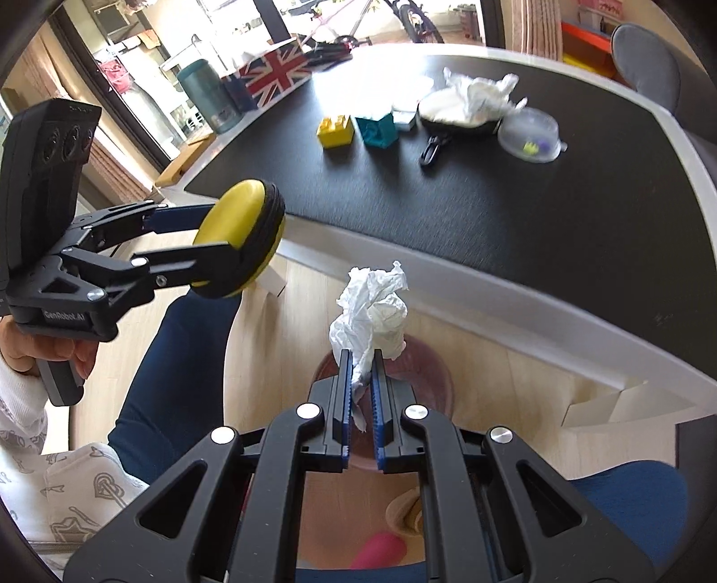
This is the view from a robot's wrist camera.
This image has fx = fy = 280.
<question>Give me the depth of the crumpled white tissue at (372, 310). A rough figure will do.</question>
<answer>4 in</answer>
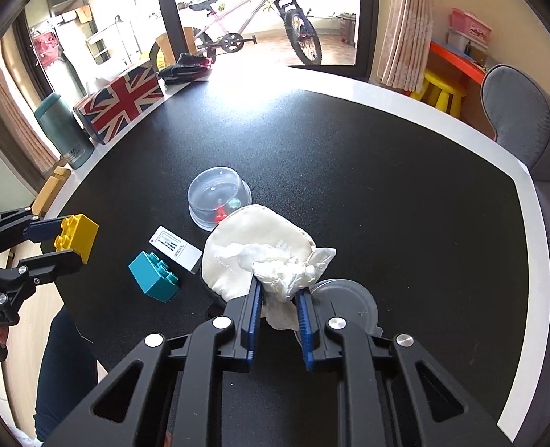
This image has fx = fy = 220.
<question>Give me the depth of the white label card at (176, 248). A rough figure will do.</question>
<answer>7 in</answer>
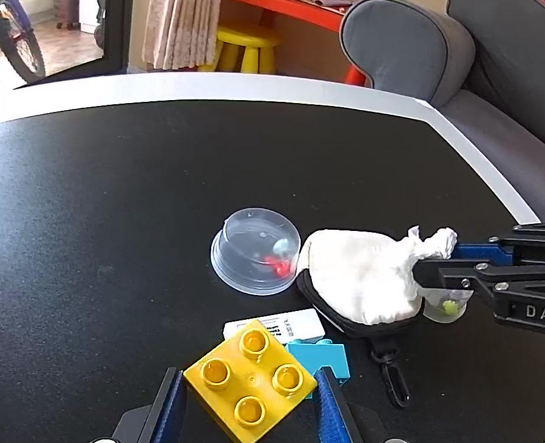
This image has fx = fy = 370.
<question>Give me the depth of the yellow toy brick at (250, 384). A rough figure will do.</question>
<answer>4 in</answer>
